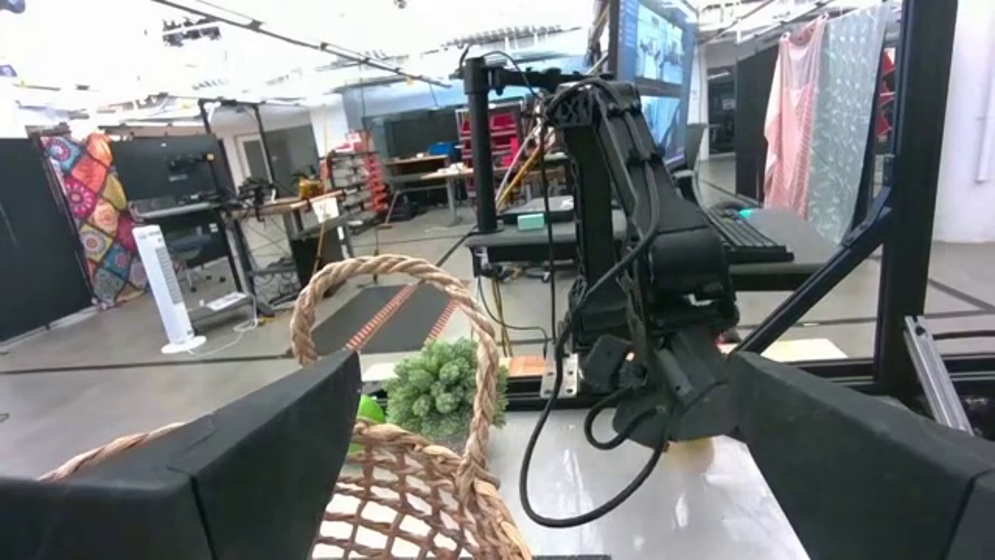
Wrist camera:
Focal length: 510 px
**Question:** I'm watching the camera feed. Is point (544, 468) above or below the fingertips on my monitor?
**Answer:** In the image, point (544, 468) is below the fingertips.

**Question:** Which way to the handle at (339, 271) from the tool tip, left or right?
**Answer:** Left.

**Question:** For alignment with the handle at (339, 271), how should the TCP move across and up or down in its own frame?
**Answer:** Go 4.0 in left and 1.3 in down.

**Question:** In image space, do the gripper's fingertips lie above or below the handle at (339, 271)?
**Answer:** In the photo, the gripper's fingertips are below the handle at (339, 271).

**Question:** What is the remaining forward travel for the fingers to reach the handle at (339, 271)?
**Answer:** Around 6.7 in forward.

